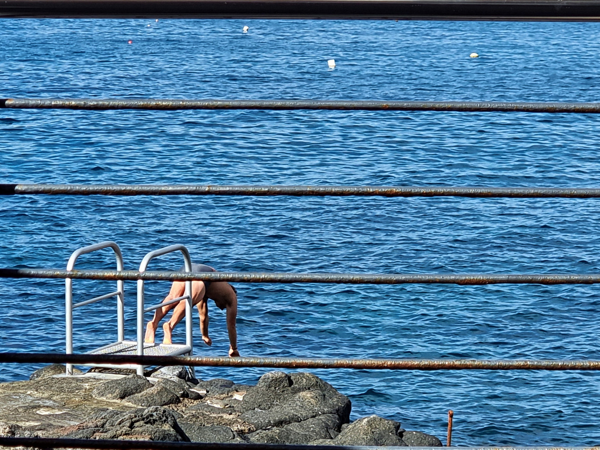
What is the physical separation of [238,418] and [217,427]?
78.4 inches

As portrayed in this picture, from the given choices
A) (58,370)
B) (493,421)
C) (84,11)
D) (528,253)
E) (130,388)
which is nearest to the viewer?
(84,11)

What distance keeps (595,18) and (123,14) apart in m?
0.96

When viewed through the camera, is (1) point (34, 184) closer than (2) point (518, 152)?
Yes

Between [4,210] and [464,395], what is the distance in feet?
81.0

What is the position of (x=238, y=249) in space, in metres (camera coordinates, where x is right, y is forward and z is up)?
(-1.58, 48.01, -0.63)

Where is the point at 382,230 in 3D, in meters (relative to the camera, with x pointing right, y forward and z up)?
(2.25, 50.93, -0.15)

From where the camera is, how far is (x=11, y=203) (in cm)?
5691

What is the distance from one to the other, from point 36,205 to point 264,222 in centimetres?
755

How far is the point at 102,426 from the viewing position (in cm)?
1234

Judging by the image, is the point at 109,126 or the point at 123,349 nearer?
the point at 123,349

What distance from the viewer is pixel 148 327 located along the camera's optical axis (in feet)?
75.2

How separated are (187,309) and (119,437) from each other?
833cm

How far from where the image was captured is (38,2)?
3.76 meters

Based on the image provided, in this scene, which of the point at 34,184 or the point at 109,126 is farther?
the point at 109,126

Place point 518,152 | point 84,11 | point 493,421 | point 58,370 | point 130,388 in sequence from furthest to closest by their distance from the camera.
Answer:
1. point 518,152
2. point 493,421
3. point 58,370
4. point 130,388
5. point 84,11

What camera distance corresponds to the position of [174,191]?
3.99 meters

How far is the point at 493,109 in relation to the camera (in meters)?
3.94

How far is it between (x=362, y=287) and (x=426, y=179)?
39.4 feet

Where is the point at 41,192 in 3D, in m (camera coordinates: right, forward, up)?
(-0.56, 4.05, 0.07)

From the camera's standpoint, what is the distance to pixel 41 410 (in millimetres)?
17184

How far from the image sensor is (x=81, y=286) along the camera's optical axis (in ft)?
137

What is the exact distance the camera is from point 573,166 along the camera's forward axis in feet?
204
